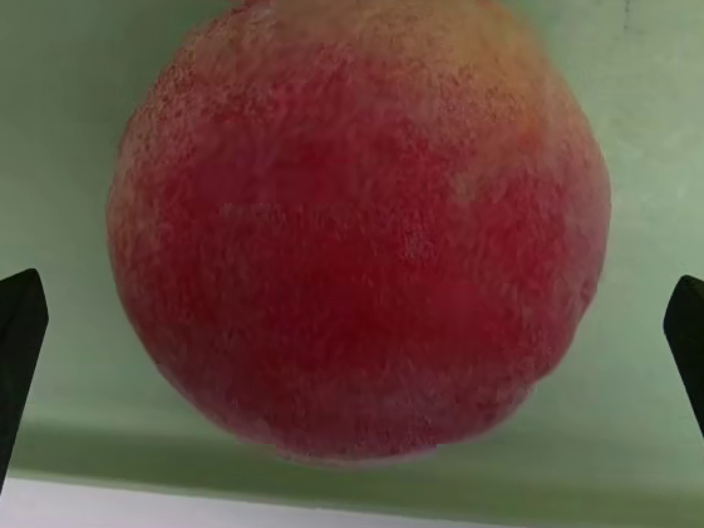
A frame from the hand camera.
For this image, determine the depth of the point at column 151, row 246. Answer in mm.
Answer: 101 millimetres
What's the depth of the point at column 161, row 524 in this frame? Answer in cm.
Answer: 19.7 centimetres
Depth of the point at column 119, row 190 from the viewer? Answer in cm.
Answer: 10.8 centimetres
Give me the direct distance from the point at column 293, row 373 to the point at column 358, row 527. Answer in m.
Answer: 0.117 metres
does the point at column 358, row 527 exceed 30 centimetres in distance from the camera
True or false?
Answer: False
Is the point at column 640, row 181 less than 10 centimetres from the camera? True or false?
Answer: False
